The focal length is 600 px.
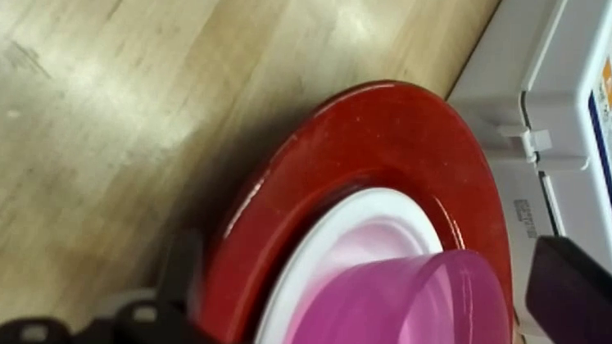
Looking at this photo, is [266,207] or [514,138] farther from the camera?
[514,138]

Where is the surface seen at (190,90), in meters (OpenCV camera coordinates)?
(-0.036, -0.025, 0.183)

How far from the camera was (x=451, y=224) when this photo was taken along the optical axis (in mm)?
297

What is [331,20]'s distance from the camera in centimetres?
24.3

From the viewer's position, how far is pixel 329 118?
0.204 meters

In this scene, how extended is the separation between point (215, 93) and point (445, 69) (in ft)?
0.565

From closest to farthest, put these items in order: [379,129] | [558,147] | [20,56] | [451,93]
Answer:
1. [20,56]
2. [379,129]
3. [558,147]
4. [451,93]

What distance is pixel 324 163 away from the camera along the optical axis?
207 millimetres

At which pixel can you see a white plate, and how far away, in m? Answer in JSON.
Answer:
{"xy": [378, 201], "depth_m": 0.237}

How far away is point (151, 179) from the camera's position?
17.1cm

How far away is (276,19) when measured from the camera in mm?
216

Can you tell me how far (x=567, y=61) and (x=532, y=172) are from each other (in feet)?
0.187

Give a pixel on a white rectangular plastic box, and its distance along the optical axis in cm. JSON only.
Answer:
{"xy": [569, 132], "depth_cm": 29.6}

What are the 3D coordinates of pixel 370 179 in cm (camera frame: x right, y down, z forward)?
(2.5, 0.3, 24.0)

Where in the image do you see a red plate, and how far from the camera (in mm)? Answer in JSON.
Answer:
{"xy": [391, 132], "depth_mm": 241}

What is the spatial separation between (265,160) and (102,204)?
0.162 ft

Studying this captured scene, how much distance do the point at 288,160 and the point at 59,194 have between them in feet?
0.228

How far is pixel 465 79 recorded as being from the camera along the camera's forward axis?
33.6 centimetres

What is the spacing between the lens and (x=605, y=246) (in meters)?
0.338

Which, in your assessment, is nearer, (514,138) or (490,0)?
(514,138)
